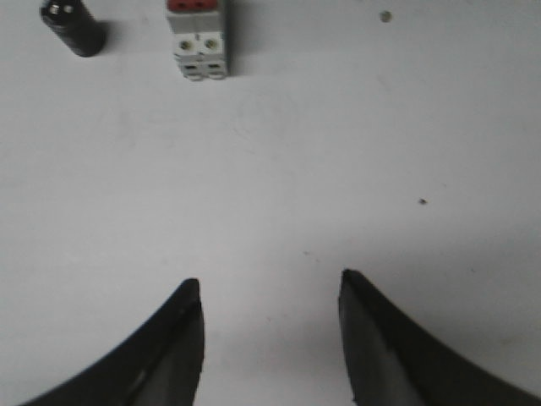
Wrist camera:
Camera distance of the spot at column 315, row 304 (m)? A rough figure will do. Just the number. 0.31
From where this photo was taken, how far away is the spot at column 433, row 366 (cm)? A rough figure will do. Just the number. 7
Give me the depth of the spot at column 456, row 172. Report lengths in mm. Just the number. 325
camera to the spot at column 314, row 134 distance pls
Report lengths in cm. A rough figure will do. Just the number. 33
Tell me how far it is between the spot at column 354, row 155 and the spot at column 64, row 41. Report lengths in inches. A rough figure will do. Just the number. 9
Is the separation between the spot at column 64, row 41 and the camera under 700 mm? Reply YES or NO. YES
